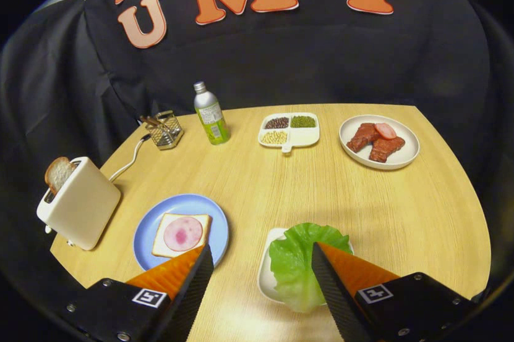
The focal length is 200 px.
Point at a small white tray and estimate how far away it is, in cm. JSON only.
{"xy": [303, 136], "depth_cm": 48.2}
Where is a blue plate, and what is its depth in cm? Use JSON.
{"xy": [182, 204], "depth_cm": 38.8}
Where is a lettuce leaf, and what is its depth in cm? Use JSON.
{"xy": [297, 289], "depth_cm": 20.0}
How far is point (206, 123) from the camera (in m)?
0.500
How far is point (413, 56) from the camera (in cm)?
41.5
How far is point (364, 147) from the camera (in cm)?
41.7
